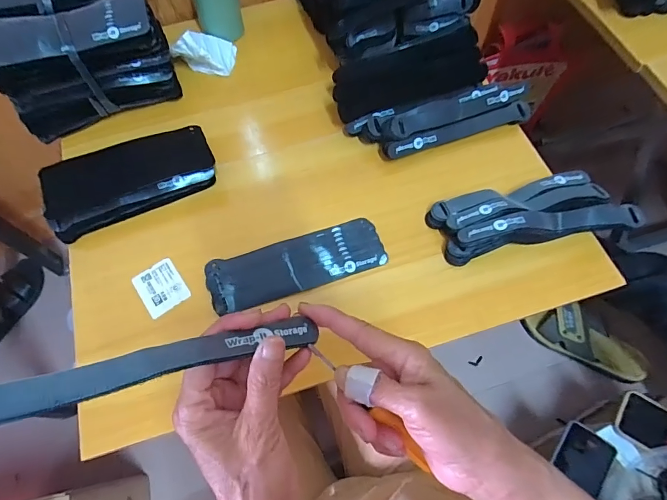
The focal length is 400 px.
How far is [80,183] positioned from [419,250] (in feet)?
1.356

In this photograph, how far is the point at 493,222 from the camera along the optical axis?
44.7 centimetres

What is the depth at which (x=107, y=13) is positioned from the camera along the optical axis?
1.507 ft

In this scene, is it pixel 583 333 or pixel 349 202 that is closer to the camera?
pixel 349 202

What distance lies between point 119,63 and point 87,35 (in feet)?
0.142

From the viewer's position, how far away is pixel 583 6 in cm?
65.8

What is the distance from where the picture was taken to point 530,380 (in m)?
0.901

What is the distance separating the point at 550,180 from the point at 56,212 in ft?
1.904

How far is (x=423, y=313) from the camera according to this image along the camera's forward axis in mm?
472

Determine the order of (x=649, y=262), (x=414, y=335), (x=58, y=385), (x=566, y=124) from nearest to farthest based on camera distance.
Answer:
(x=58, y=385) < (x=414, y=335) < (x=649, y=262) < (x=566, y=124)

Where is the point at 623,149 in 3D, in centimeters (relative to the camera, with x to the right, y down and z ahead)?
(73.0, -25.5, 108.1)

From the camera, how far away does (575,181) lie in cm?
49.4

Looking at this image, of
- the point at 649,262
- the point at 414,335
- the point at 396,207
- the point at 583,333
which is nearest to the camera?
the point at 414,335

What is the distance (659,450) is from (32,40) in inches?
41.63

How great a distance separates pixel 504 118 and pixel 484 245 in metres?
0.201

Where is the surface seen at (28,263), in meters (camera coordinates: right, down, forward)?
(-0.761, 0.033, 0.943)

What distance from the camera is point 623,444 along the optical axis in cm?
70.4

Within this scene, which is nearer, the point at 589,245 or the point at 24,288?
the point at 589,245

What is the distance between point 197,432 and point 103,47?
0.465 meters

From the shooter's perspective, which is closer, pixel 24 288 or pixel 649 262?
pixel 649 262

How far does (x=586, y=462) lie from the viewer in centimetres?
70.4

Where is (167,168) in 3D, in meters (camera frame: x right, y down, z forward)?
(-0.207, -0.101, 0.482)

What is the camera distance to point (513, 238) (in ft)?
1.553
